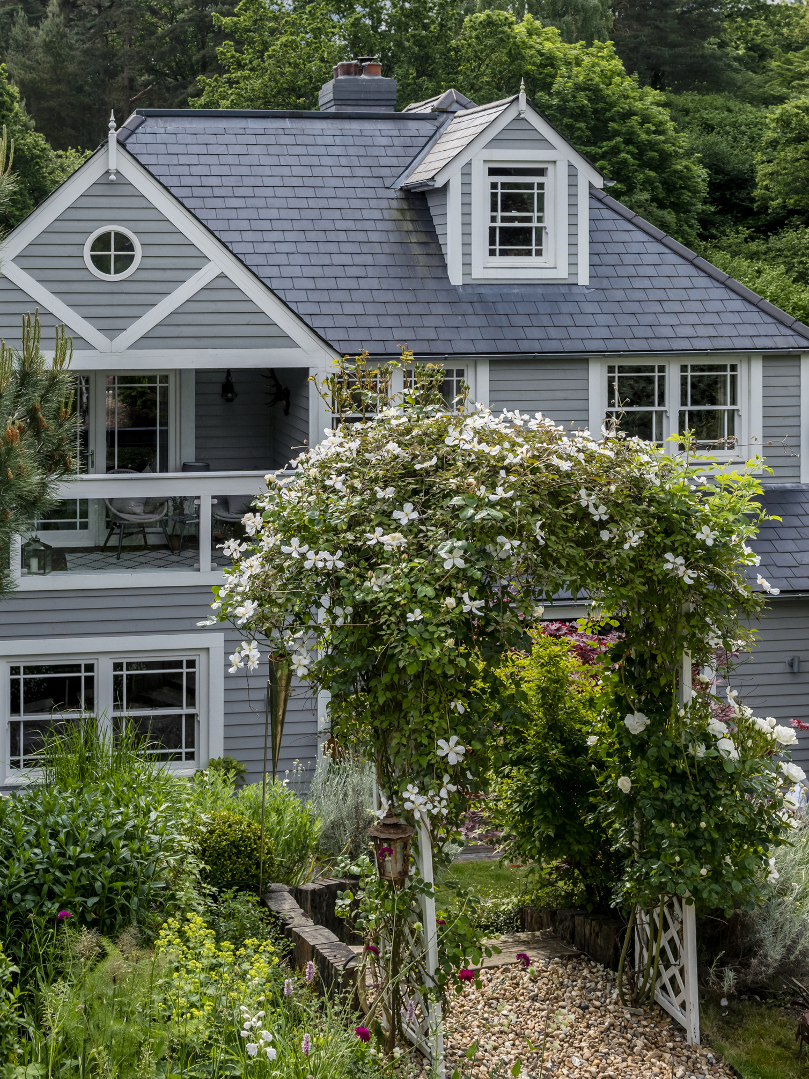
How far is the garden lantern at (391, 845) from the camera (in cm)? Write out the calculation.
Edge pixels: (393, 815), (384, 879)
Actual size ≈ 30.9 cm
Size in the image = √((393 − 384)² + (879 − 815)²) = 65 px
Focal length ≈ 1170 px
Distance = focal length × actual size ÷ size in the image = 1170 × 30.9 ÷ 65 = 556.2 cm
